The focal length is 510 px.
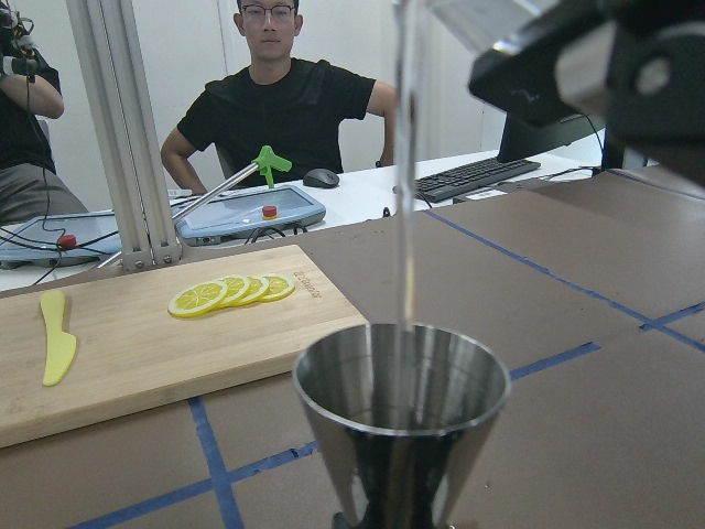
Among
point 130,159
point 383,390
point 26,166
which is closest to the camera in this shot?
point 383,390

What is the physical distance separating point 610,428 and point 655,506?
65mm

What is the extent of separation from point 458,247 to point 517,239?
3.23 inches

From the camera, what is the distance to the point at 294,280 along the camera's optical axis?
1.790 ft

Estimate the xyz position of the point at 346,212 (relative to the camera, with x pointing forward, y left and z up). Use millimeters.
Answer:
(1144, 15, 124)

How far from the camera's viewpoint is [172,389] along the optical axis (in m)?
0.39

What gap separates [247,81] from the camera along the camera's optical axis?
62.04 inches

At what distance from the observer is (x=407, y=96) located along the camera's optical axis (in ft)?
0.43

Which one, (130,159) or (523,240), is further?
(523,240)

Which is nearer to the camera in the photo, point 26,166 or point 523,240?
point 523,240

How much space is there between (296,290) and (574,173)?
3.376ft

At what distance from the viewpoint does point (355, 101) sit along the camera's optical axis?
62.90 inches

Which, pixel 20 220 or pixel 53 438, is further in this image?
pixel 20 220

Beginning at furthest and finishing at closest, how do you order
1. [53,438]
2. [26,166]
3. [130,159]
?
[26,166] → [130,159] → [53,438]

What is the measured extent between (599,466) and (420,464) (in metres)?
0.27

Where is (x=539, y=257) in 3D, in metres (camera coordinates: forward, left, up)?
(0.617, -0.224, 0.012)

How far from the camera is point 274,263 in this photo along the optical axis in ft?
1.93

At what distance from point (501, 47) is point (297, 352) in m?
0.35

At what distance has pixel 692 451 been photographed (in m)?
0.33

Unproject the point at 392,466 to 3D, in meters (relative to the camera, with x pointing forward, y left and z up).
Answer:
(0.104, -0.008, -0.041)

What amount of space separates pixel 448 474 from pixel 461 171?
4.331 ft

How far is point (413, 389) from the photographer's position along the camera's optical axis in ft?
0.45

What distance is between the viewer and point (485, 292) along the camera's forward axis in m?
0.54
